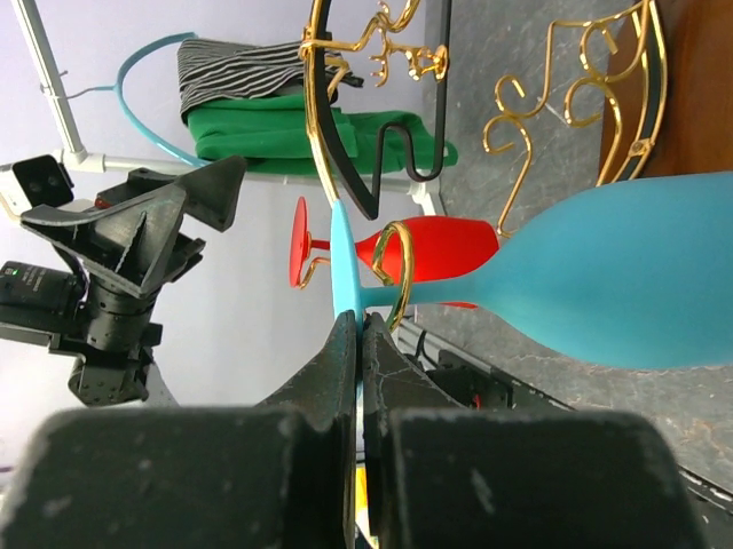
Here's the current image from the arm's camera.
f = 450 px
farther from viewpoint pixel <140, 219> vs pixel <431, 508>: pixel <140, 219>
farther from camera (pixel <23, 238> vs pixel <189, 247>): pixel <23, 238>
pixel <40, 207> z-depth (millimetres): 317
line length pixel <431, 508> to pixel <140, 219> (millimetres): 317
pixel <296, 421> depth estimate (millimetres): 35
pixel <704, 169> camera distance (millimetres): 311
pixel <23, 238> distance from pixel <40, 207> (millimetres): 539
